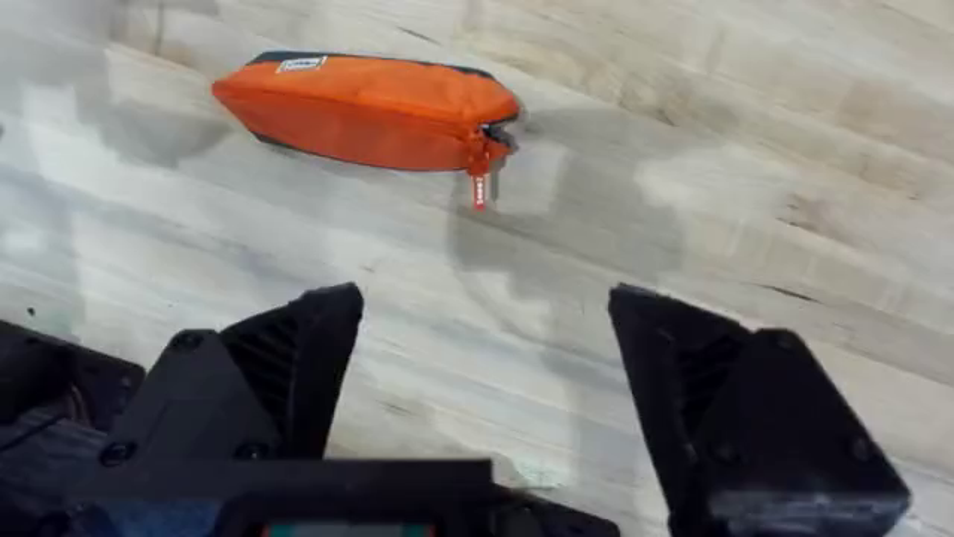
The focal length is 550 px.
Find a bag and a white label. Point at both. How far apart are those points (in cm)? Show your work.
Bag: at (403, 114), depth ≈ 38.7 cm
White label: at (300, 64), depth ≈ 41.7 cm
Offset in the image plane ≈ 9.5 cm
Depth offset = 41.7 − 38.7 = 3.0 cm
Straight-line distance = √(offset in the image plane² + depth offset²) = √(9.5² + 3.0²) = 10.0 cm
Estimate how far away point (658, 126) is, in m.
0.471
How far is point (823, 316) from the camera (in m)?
0.499
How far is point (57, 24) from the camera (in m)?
0.471
